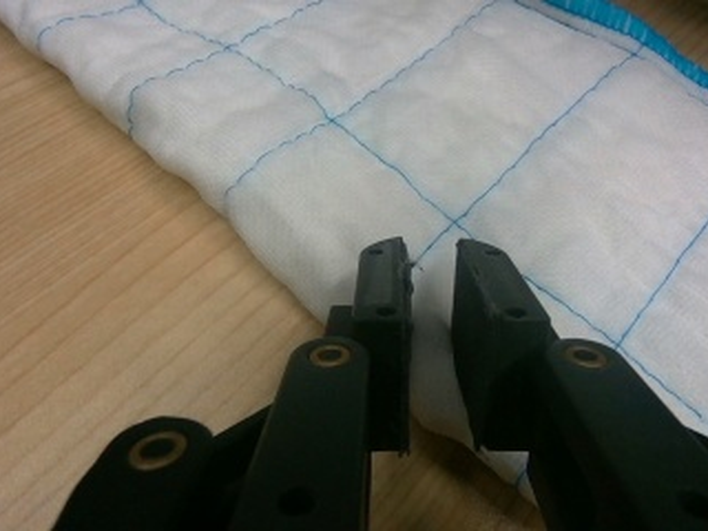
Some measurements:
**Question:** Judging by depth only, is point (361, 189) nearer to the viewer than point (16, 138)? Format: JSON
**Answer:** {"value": true}

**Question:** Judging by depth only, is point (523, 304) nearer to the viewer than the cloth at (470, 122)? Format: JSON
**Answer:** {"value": true}

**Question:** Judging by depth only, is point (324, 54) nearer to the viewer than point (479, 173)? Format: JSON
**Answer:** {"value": false}

